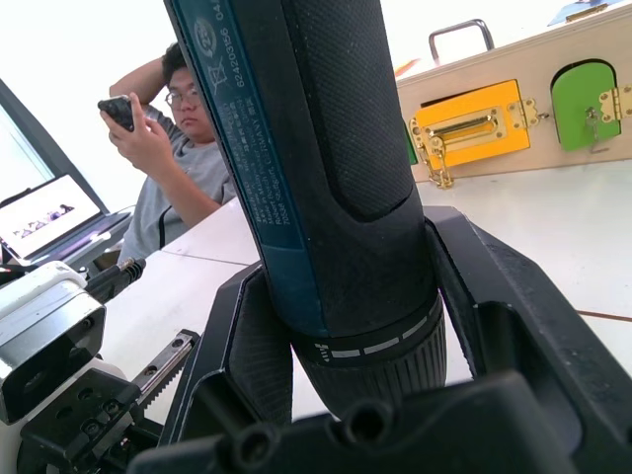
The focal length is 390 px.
(1) From this vantage point, how far off is pixel 41,440?
1: 6.5 cm
2: 13.9 cm
Solution: 2
(2) Which is closer to where the photo was taken from, pixel 218,90 or pixel 409,390?
1: pixel 409,390
2: pixel 218,90
Solution: 2
(3) I'd like to know the distance between pixel 475,203 and pixel 41,440.
1: 35.5 cm
2: 62.3 cm
Solution: 1
(4) How far is pixel 475,203 from me, looking through this camera?
1: 9.5 cm
2: 37.0 cm
3: 18.8 cm
Solution: 2
(5) Guess how far pixel 132,413 is from the lens.
1: 15.5 cm
2: 22.6 cm
3: 32.9 cm
4: 10.7 cm
Solution: 1
(6) Where along the depth axis is pixel 504,46, counting from the camera?
1: 33.9 cm
2: 125.3 cm
3: 65.2 cm
Solution: 1
